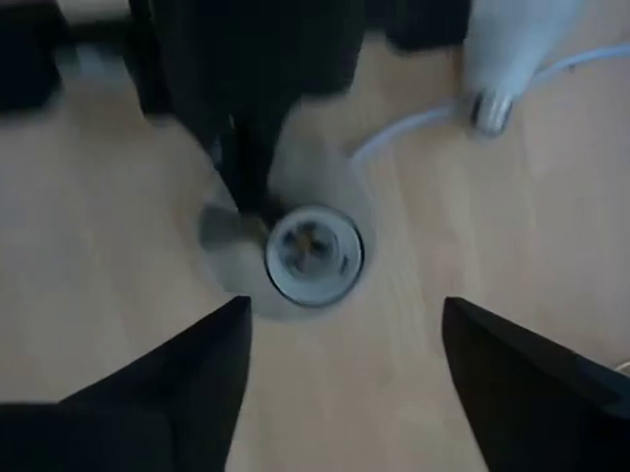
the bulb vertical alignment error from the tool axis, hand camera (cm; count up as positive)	8
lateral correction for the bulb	right
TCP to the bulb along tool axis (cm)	14
